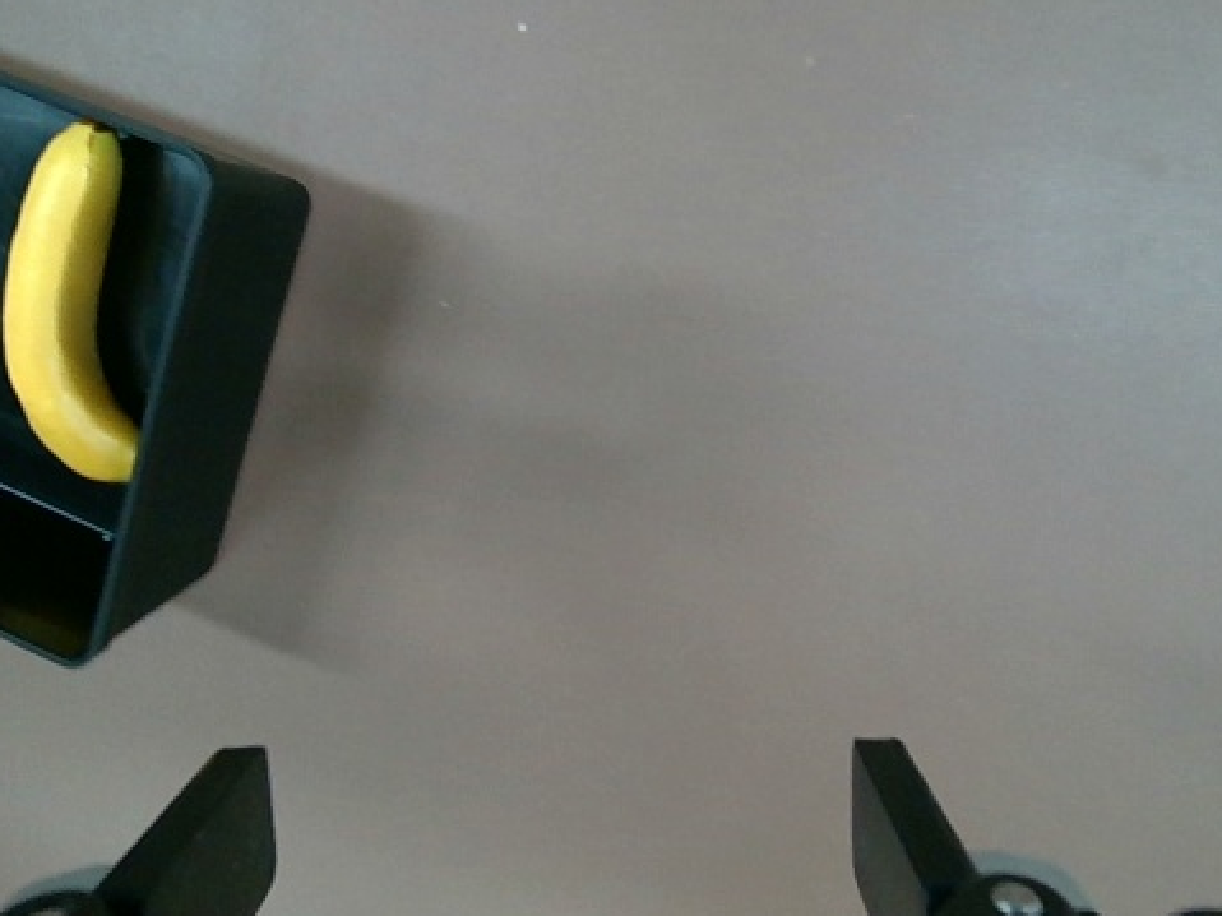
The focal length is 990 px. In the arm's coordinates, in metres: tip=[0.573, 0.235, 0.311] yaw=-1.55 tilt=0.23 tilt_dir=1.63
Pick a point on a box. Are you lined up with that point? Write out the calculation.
Box: pixel (192, 424)
Going straight down, the gripper lands at: (749, 446)
Gap right in the picture ≈ -0.250 m
Gap up in the picture ≈ 0.015 m
Picture right, in the arm's axes = (cos(yaw), sin(yaw)) = (cos(-1.55), sin(-1.55)) = (0.021, -1.000)
Picture up, in the arm's axes = (-sin(yaw), cos(yaw)) = (1.000, 0.021)
Move = gap right · picture right + gap up · picture up = -0.250 · (0.021, -1.000) + 0.015 · (1.000, 0.021) = (0.010, 0.250) m
Goal = tip + move = (0.573, 0.235) + (0.010, 0.250) = (0.583, 0.485) m
Length of the move = √(0.010² + 0.250²) = 0.250 m
Lined up (within 0.02 m)? 0.250 ≥ 0.02, so no
